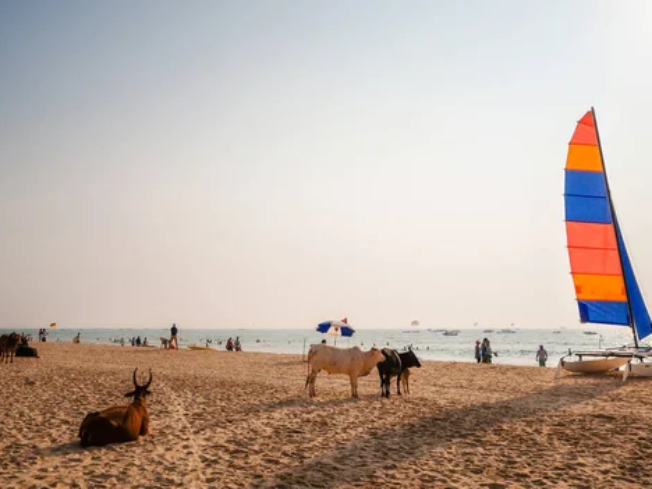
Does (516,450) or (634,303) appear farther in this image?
(634,303)

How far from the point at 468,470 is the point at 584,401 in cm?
978

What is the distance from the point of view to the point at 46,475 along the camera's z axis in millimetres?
7782

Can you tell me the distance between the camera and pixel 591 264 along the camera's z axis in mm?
26756

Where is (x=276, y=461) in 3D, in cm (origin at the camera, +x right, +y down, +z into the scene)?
(-88, 390, 888)

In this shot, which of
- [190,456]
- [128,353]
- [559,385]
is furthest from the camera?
[128,353]

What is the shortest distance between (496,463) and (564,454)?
63.3 inches

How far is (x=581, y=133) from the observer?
1092 inches

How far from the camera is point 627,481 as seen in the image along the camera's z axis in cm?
785

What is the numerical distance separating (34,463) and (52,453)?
0.64 meters

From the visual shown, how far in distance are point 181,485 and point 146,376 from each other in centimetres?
1746

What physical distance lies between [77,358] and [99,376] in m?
14.0

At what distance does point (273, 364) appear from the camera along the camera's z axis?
1313 inches

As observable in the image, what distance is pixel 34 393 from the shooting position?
1636cm

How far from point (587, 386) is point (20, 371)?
2534 centimetres

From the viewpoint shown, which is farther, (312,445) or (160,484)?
(312,445)

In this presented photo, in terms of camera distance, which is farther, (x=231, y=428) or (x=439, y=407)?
(x=439, y=407)

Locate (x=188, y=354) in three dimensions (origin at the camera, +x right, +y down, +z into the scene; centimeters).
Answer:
(-1183, 952, 4291)

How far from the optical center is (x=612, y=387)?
64.7 ft

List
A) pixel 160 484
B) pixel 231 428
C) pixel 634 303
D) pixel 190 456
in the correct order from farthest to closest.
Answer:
pixel 634 303, pixel 231 428, pixel 190 456, pixel 160 484

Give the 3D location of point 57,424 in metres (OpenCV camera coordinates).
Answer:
(-6.20, 4.17, 11.58)

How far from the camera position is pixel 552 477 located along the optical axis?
26.6ft

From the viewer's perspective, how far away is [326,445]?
33.3 feet
